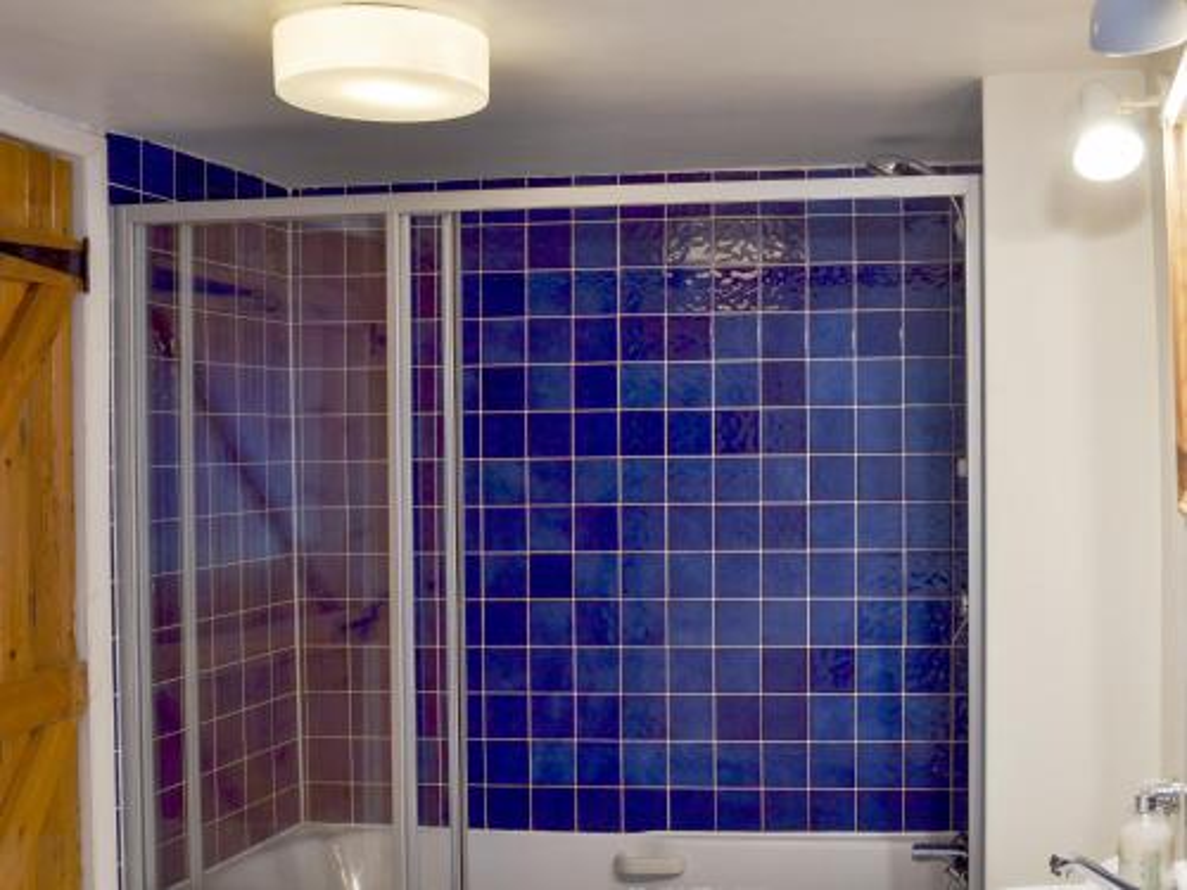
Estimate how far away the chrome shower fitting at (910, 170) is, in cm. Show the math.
Edge pixels: (868, 161), (964, 238)
True size ≈ 32.7 cm
Apparent size = √((964 - 868)² + (238 - 161)²) = 123 px
Focal length ≈ 1400 px
Distance from the camera = focal length · true size / apparent size = 1400 · 32.7 / 123 = 372.2 cm
